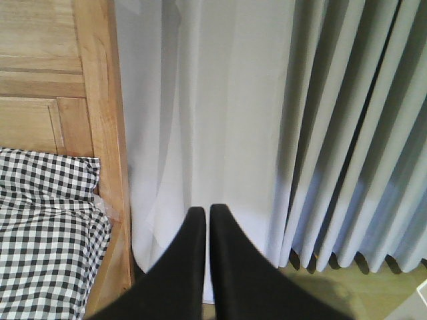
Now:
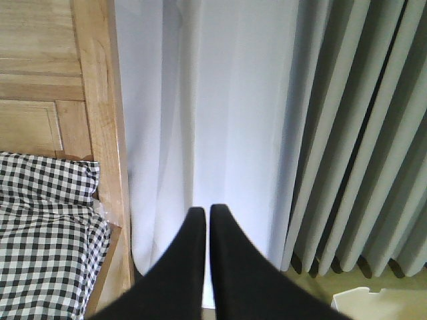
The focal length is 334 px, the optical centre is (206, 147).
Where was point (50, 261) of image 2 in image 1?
[52, 254]
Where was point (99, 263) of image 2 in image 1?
[100, 257]
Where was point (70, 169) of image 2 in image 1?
[71, 165]
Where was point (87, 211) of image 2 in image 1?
[88, 206]
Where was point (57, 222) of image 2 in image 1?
[59, 216]
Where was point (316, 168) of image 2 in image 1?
[313, 165]
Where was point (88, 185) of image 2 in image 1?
[89, 181]
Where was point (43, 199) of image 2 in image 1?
[44, 194]
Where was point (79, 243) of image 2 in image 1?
[81, 236]
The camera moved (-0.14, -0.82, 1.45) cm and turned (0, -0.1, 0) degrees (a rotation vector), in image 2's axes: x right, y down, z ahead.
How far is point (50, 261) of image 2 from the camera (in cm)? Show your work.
Same point in image 1: (52, 254)
Lens distortion: small
Without the rotation = (52, 254) rotated by (0, 0.1, 0) degrees = (53, 254)
Disparity in y = 254 − 261 = -7 px, too small to triangulate
Depth ≈ 59.0 cm
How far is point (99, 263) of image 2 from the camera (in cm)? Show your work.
Same point in image 1: (100, 257)
Lens distortion: small
Without the rotation = (100, 257) rotated by (0, 0.1, 0) degrees = (101, 257)
Disparity in y = 257 − 263 = -6 px, too small to triangulate
Depth ≈ 71.6 cm
